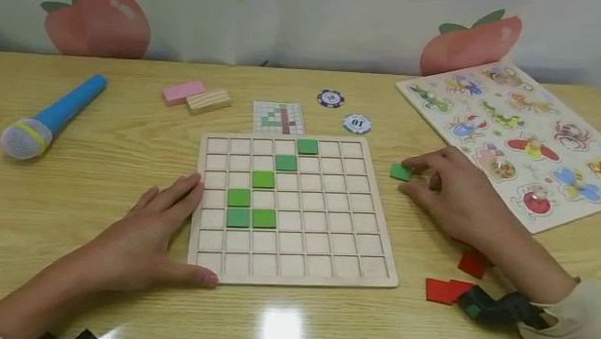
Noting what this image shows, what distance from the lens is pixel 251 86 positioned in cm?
66.2

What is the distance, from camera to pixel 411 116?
666mm

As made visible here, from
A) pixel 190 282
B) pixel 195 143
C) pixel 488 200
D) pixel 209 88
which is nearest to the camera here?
pixel 190 282

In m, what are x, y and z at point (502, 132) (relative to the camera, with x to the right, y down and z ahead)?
(0.280, -0.059, 0.667)

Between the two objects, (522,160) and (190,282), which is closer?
(190,282)

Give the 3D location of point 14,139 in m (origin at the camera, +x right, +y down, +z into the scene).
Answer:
(-0.335, -0.038, 0.497)

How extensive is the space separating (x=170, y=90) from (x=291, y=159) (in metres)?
0.21

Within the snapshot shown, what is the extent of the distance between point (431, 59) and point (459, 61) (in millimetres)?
50

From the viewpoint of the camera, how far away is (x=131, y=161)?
1.821 ft

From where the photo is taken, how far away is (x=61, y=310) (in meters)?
0.37

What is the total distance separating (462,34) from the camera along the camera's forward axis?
27.60 inches

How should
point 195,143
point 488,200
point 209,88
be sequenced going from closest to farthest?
point 488,200, point 195,143, point 209,88

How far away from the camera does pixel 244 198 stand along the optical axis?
0.54 m

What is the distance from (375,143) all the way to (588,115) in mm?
339

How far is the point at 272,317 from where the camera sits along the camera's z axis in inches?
18.01

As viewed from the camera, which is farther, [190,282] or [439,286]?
[439,286]

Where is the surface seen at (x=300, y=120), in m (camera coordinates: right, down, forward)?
(-0.001, -0.076, 0.630)

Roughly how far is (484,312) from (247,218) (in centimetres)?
25.7

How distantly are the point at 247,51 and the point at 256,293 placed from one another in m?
0.41

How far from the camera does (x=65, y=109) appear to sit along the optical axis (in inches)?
22.52

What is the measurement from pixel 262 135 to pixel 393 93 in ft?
0.73

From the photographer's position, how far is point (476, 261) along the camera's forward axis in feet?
1.76

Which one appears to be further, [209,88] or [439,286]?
[209,88]
